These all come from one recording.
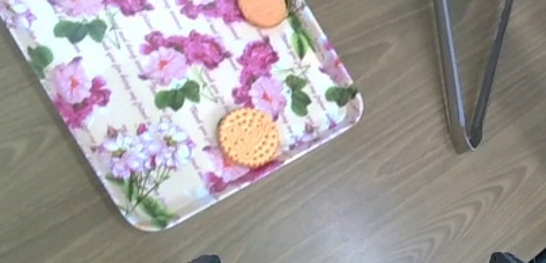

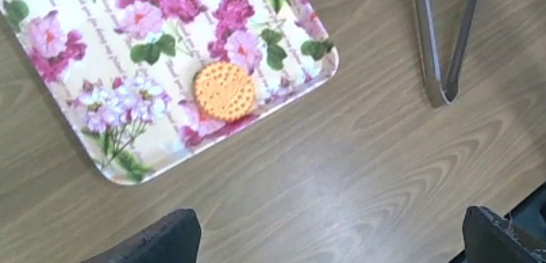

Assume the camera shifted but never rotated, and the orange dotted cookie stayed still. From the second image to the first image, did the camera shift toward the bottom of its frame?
No.
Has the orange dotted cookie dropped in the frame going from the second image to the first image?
Yes.
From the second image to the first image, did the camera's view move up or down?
Up.
